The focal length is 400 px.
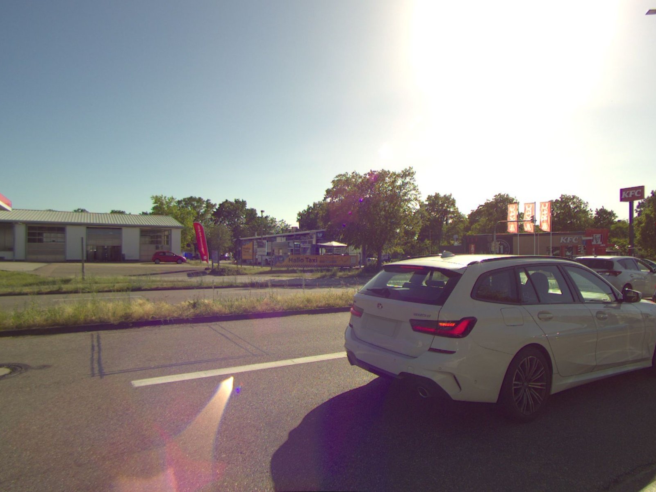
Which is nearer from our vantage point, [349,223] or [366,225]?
[349,223]

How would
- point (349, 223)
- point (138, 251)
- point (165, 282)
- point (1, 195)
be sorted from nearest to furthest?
point (165, 282) < point (349, 223) < point (1, 195) < point (138, 251)

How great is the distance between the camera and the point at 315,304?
992cm

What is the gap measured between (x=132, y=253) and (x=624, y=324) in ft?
182

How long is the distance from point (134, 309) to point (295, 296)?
145 inches

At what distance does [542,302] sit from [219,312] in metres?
6.46

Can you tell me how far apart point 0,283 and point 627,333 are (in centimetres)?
2222

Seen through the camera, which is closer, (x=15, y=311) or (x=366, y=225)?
(x=15, y=311)

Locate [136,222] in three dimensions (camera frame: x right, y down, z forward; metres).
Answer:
(-24.66, -2.95, 51.88)

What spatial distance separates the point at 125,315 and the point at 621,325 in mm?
7892

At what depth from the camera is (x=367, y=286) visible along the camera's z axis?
4086mm

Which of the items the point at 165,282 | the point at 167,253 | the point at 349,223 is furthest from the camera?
the point at 167,253

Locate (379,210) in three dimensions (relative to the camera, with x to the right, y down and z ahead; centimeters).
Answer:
(453, -298, 3564)

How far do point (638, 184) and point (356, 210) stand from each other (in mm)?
75509

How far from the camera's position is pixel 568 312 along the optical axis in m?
4.02

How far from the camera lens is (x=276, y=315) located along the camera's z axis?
29.1 feet

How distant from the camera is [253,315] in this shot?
888cm

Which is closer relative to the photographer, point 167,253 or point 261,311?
point 261,311

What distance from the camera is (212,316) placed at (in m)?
8.52

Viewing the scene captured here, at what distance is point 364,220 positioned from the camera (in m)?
30.2

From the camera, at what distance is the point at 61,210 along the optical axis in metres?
53.8

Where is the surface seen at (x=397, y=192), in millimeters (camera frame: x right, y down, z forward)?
(5722, -4198, 33255)

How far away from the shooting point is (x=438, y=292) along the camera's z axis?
11.6 feet
